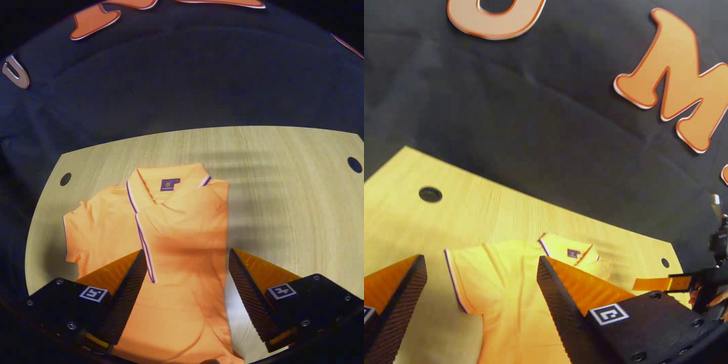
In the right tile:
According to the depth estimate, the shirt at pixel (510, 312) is 268 mm from the camera.
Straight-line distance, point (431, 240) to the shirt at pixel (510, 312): 189 mm.
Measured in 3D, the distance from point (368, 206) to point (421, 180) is 150 mm.
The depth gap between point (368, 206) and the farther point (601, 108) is 138 mm.
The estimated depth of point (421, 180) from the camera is 425 mm.
